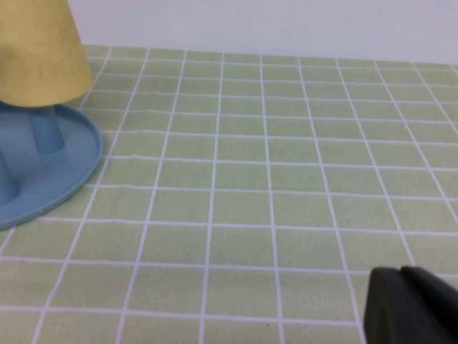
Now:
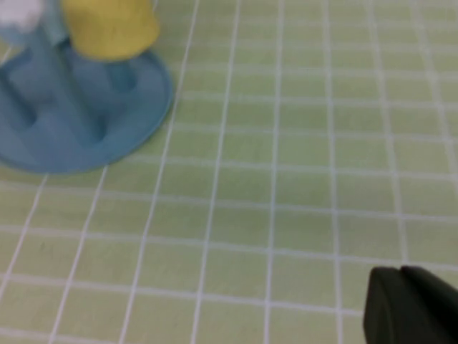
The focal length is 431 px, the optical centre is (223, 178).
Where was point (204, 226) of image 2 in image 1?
[123, 291]
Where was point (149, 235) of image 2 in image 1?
[53, 304]
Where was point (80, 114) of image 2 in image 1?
out of view
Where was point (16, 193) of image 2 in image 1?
out of view
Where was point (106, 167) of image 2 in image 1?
[13, 228]
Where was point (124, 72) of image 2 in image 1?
[49, 130]
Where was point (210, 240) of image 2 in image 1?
[129, 307]
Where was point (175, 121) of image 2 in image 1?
[103, 181]
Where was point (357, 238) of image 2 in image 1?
[303, 299]
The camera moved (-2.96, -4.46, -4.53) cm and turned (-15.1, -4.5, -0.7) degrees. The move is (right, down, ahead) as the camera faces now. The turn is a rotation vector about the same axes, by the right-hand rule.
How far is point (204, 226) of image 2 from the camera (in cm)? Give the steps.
Same point in image 1: (123, 291)
Lens distortion: small
Corrected for the turn = (123, 291) rotated by (15.1, 4.5, 0.7) degrees = (160, 173)
Shift in y = 173 - 226 = -53 px
Pixels from centre = 173 - 178 = -5 px
Depth = (focal length * move down - pixels from centre * move ahead) / shift = (431 * (-4.46) - (-5) * (-4.53)) / (-53) = (-1922.26 - 22.65) / (-53) = -1944.91 / (-53) = 36.7 cm
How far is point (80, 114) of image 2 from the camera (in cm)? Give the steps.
Same point in image 1: out of view, so can't triangulate
Estimated depth ≈ 37.8 cm
